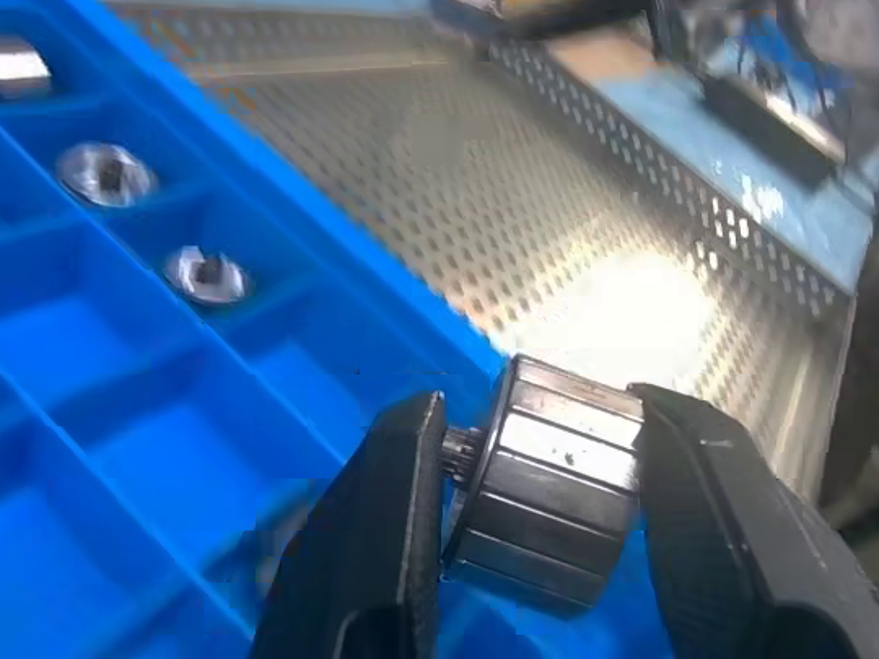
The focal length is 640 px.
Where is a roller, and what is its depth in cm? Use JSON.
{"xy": [549, 482], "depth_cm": 8.7}
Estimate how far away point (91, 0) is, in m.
0.25
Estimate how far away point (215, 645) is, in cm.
14.7
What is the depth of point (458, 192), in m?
0.41
